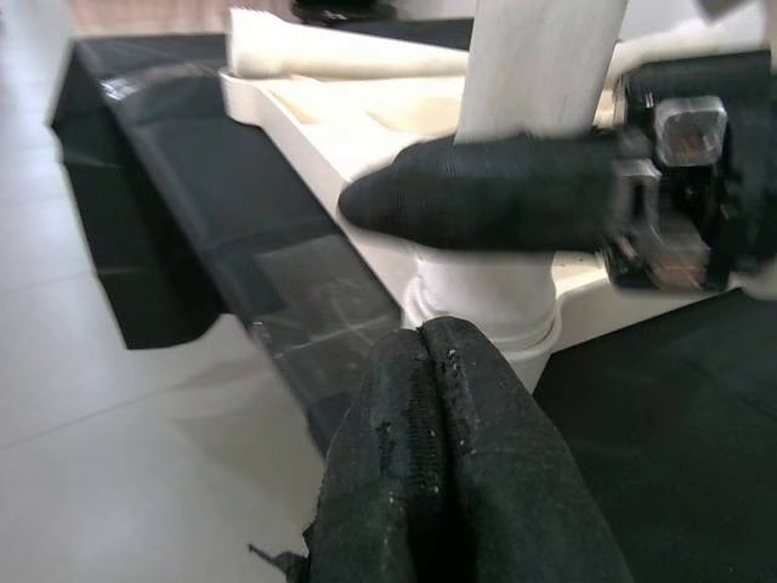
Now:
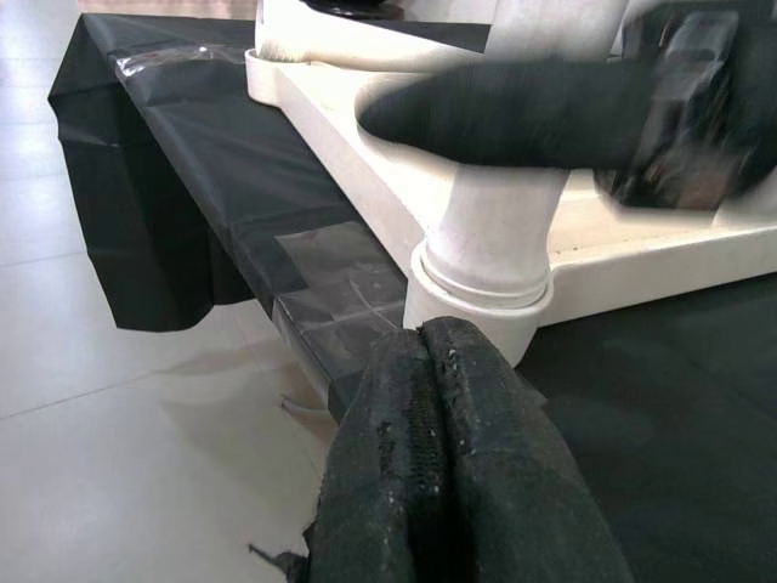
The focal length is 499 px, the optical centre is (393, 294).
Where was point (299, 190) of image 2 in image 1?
[281, 206]
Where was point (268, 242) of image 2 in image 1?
[248, 261]
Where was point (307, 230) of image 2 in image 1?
[288, 247]
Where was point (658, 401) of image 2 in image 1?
[651, 407]
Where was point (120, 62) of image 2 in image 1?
[110, 86]
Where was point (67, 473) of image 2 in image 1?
[87, 490]
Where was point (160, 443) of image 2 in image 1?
[177, 457]
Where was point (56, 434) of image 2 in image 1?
[75, 452]
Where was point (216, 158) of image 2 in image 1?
[199, 178]
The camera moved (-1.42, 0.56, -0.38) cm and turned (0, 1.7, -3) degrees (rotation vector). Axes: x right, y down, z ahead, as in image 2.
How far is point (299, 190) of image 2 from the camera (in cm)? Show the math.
In image 1: (281, 206)
Lens distortion: small
Without the rotation = (281, 206) rotated by (0, -1.7, 3) degrees = (270, 199)
Disparity in x = 270 − 299 = -29 px
Pixels from centre = 270 − 393 = -123 px
Depth = (focal length × move right − pixels from centre × move ahead) ÷ disparity = (499 × (-1.42) − (-123) × (-0.38)) ÷ (-29) = (-708.58 − 46.74) ÷ (-29) = -755.32 ÷ (-29) = 26.0 cm
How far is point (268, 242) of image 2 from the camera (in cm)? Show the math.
In image 1: (248, 261)
Lens distortion: small
Without the rotation = (248, 261) rotated by (0, -1.7, 3) degrees = (234, 253)
Disparity in x = 234 − 268 = -34 px
Pixels from centre = 234 − 393 = -159 px
Depth = (focal length × move right − pixels from centre × move ahead) ÷ disparity = (499 × (-1.42) − (-159) × (-0.38)) ÷ (-34) = (-708.58 − 60.42) ÷ (-34) = -769 ÷ (-34) = 22.6 cm
